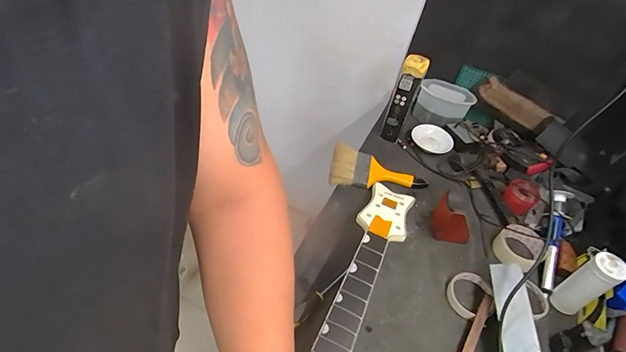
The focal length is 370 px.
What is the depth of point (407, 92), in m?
0.850
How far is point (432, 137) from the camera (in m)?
0.911
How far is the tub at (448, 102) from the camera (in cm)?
97.0
